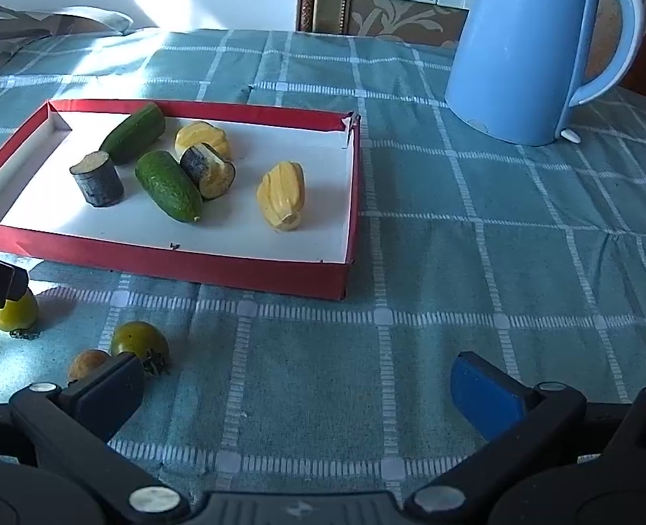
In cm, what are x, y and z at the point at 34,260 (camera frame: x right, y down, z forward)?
(-21.8, 0.0, 32.2)

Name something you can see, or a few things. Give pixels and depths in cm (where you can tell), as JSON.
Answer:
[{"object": "red-rimmed white tray", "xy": [147, 256], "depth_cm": 30.5}, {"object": "blue kettle", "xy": [530, 42], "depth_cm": 43.6}, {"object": "small brown fruit", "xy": [87, 364]}]

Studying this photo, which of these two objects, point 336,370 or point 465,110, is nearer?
point 336,370

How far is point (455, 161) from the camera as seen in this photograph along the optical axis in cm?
46.6

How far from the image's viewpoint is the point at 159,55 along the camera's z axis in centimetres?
57.0

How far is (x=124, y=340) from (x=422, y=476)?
184 mm

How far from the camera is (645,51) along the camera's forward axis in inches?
27.13

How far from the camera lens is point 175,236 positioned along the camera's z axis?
0.350 m

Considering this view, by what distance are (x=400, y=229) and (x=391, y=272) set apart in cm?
4.8

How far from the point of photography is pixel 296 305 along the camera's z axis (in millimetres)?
324

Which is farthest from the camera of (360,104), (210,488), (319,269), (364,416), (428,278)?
(360,104)

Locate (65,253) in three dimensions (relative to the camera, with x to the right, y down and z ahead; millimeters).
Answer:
(-181, -5, 309)

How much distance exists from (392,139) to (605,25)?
1.824 ft

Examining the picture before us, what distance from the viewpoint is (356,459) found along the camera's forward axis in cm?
25.5

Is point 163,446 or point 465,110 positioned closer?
point 163,446

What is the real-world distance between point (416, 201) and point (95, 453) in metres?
0.375

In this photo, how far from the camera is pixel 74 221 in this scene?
0.351 meters

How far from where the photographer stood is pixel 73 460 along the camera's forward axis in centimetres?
6.2
